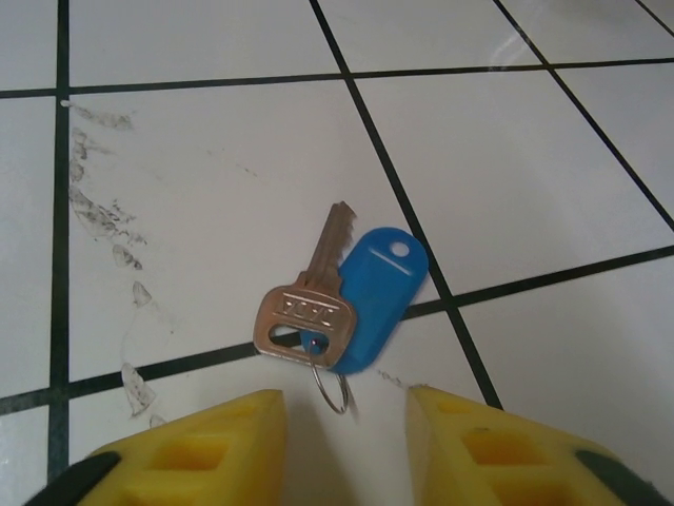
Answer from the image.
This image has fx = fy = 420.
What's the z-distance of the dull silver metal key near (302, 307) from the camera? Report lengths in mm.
110 mm.
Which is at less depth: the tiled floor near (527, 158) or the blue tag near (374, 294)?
The blue tag.
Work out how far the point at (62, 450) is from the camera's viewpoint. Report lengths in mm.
87 mm.
